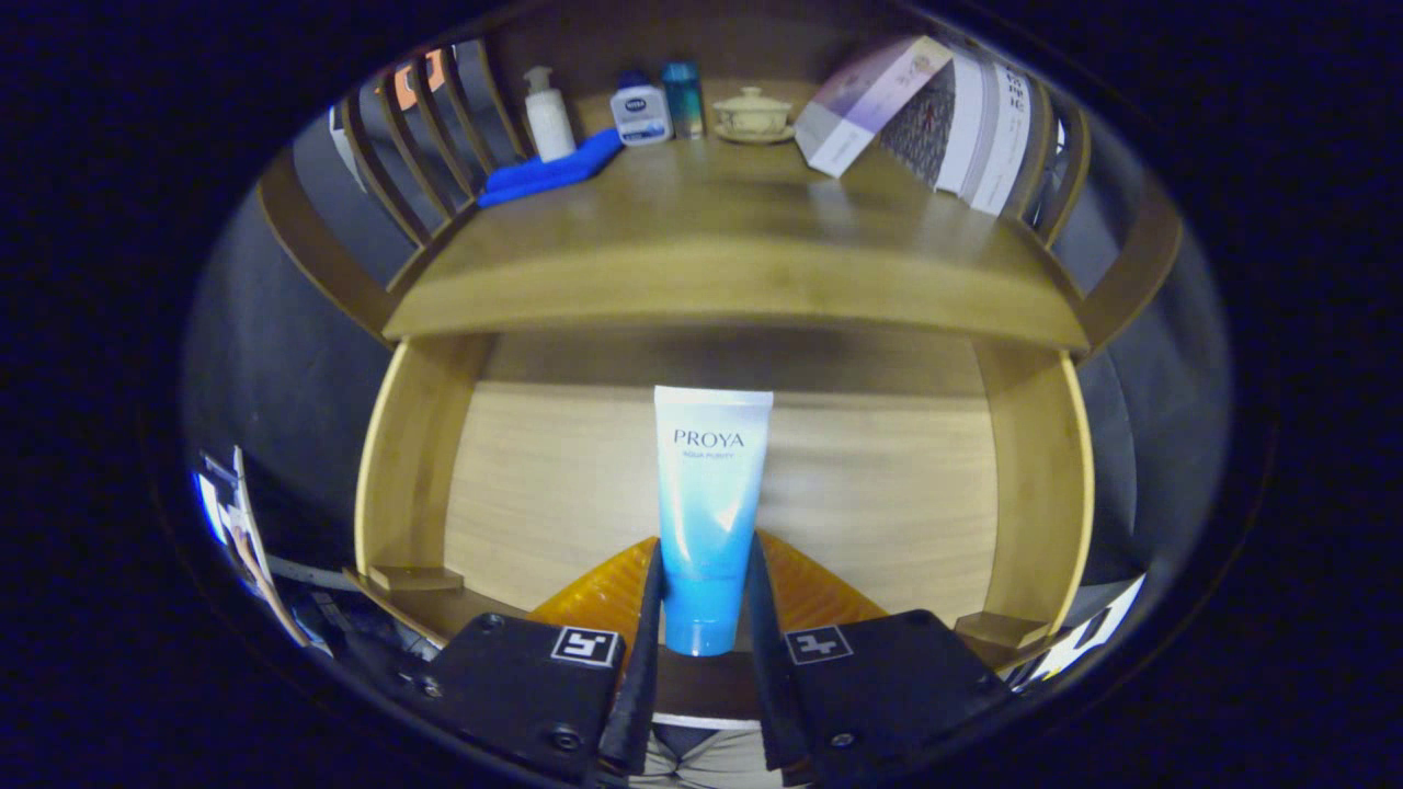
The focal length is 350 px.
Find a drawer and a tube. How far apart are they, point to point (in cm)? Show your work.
Drawer: at (415, 459), depth ≈ 21.4 cm
Tube: at (707, 505), depth ≈ 11.7 cm
Gap across the image ≈ 25.0 cm
Depth gap = 21.4 - 11.7 = 9.7 cm
Distance = √(gap across the image² + depth gap²) = √(25.0² + 9.7²) = 26.8 cm
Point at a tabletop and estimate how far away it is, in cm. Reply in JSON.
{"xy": [723, 263], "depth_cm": 17.8}
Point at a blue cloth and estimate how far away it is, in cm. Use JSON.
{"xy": [548, 174], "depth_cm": 24.8}
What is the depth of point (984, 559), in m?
0.194
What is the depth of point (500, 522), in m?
0.245
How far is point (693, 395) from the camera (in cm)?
11.4
